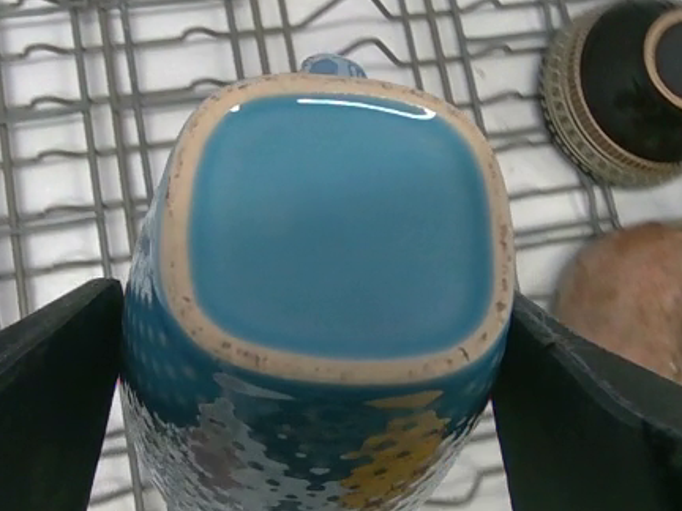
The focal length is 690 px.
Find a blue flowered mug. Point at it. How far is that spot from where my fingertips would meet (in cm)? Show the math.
Where the fingertips would meet: pixel (304, 297), depth ≈ 14.9 cm
Blue flowered mug: pixel (319, 283), depth ≈ 9.4 cm
Forward = object depth − fingertip depth = 9.4 − 14.9 = -5.5 cm
Right of the fingertips ≈ 0.4 cm
Down from the fingertips ≈ -0.8 cm
Distance = √(forward² + right² + down²) = √((-5.5)² + 0.4² + (-0.8)²) = 5.6 cm
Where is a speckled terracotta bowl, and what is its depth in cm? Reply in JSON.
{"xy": [678, 294], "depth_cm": 31.8}
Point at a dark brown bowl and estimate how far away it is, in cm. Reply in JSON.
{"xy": [640, 68], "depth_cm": 34.4}
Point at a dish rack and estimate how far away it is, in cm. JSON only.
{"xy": [59, 7], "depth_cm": 37.2}
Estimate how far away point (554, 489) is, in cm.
9.7
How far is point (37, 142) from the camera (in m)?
0.359
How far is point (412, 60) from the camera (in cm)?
39.1
